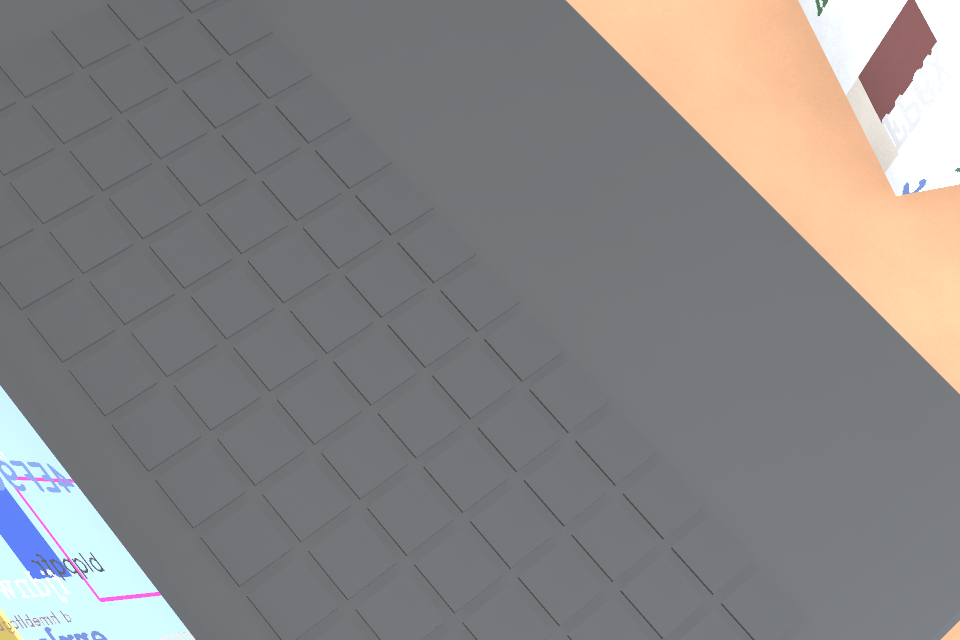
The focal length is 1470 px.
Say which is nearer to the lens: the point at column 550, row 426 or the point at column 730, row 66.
The point at column 550, row 426.
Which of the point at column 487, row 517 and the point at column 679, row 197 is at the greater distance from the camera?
Probably the point at column 679, row 197.
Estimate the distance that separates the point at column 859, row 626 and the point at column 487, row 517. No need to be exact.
Best guess: 4 inches.
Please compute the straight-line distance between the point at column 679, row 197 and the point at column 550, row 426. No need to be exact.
My estimate is 4 inches.
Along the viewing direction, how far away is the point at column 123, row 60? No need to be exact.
Its depth is about 17 inches.
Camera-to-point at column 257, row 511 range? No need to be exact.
It's roughly 15 inches from the lens.
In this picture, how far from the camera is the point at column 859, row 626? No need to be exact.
I'd estimate 15 inches.
